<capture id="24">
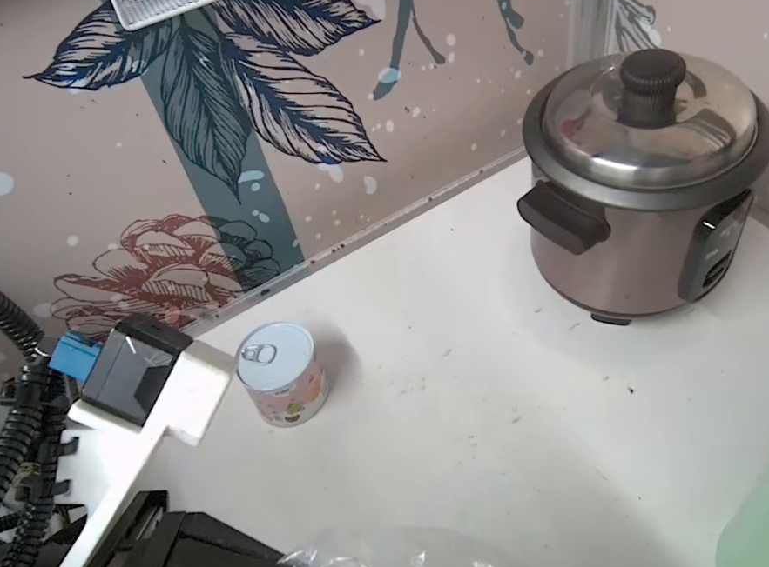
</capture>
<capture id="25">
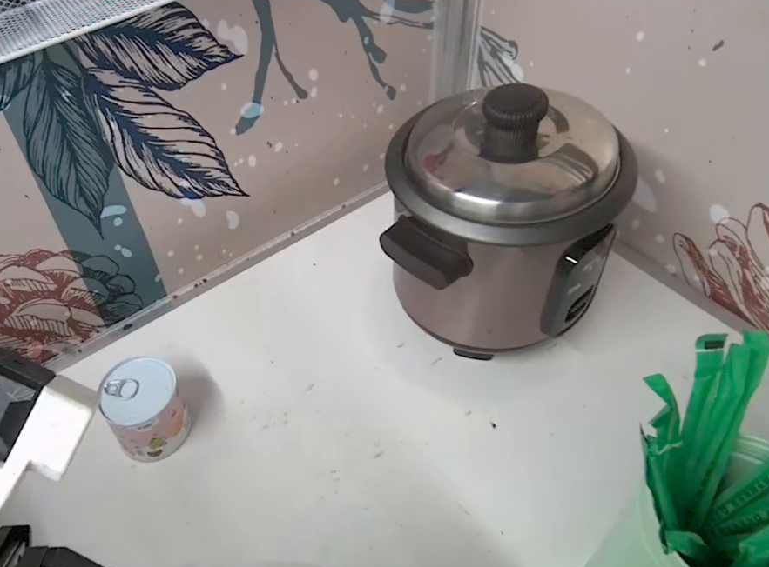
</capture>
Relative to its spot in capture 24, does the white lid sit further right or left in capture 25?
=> left
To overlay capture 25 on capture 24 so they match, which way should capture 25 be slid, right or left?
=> right
